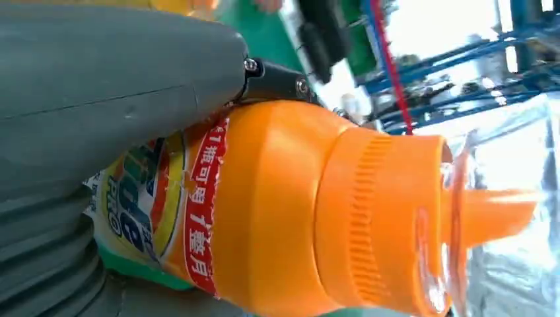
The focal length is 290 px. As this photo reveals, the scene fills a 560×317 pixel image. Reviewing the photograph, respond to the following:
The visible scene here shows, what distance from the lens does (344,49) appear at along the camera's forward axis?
78.0cm

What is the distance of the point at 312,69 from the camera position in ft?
2.489

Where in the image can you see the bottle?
[284, 212]
